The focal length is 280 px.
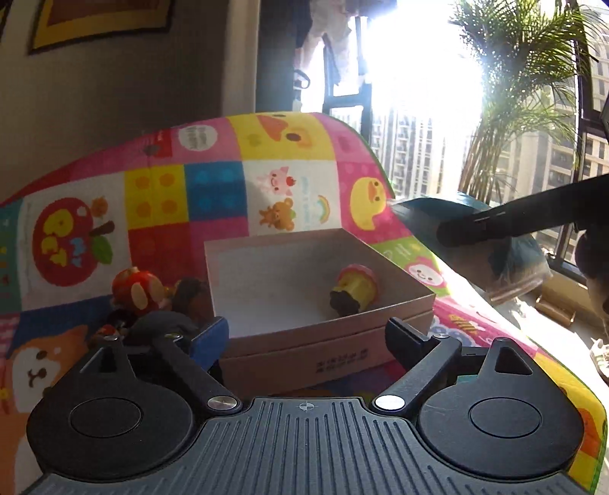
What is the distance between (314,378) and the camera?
0.728ft

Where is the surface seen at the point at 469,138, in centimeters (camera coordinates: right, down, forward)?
(107.4, -73.9, 153.0)

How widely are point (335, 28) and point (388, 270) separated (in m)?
2.384

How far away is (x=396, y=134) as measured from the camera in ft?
7.886

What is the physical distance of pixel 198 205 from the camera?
1.387ft

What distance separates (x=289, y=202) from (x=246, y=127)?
0.560ft

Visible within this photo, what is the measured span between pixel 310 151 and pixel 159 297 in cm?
40.5

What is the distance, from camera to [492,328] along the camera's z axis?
0.312 metres

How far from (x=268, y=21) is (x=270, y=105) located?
0.368 meters

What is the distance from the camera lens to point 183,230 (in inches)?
16.14

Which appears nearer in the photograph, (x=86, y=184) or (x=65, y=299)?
(x=65, y=299)

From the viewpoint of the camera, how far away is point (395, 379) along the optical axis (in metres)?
0.234

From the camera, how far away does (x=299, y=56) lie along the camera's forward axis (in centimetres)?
196.0

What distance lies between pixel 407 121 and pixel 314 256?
2362 millimetres

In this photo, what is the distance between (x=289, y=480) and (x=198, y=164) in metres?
0.463

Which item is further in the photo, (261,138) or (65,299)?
(261,138)

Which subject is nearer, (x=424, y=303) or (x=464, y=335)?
(x=424, y=303)

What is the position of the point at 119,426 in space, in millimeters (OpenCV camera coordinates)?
(-41, 39, 44)

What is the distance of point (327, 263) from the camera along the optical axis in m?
0.413

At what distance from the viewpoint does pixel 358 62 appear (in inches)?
90.04

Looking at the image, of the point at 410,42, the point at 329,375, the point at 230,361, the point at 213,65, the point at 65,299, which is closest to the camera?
the point at 230,361

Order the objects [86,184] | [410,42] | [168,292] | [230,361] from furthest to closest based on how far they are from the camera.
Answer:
[410,42] > [86,184] > [168,292] > [230,361]

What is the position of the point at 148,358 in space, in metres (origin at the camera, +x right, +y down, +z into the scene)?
(-0.053, 0.036, 0.081)
